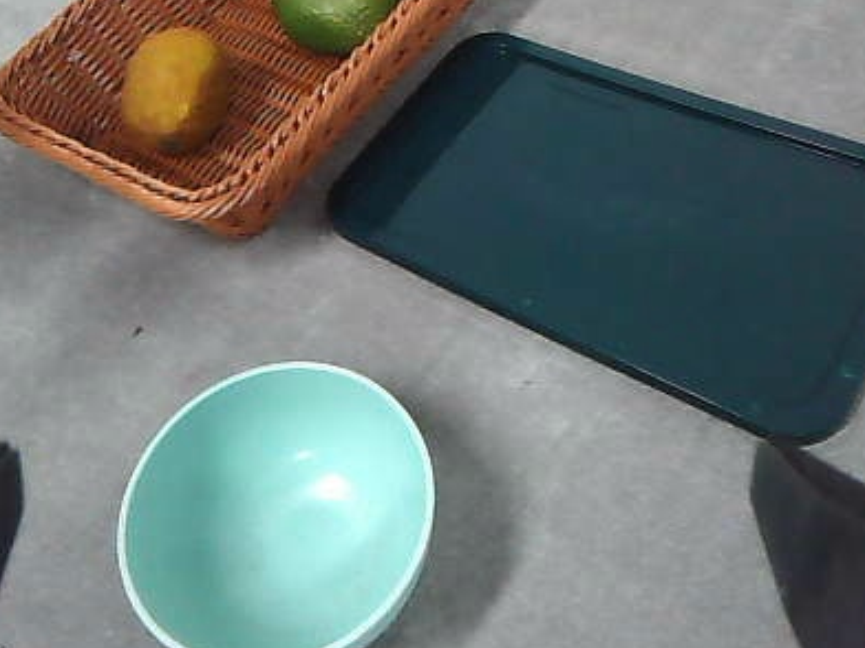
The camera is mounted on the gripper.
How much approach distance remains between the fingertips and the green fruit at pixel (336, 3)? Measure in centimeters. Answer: 45
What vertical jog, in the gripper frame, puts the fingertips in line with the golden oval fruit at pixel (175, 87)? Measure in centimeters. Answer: 5 down
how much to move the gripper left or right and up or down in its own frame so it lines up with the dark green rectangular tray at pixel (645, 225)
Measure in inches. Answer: 5 right; 4 down
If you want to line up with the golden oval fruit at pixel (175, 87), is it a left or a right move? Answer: left
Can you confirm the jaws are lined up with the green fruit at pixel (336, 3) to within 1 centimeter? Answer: nope
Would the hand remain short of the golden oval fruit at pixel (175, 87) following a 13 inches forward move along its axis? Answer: yep
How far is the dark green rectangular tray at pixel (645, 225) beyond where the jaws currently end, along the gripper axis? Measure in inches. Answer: 13
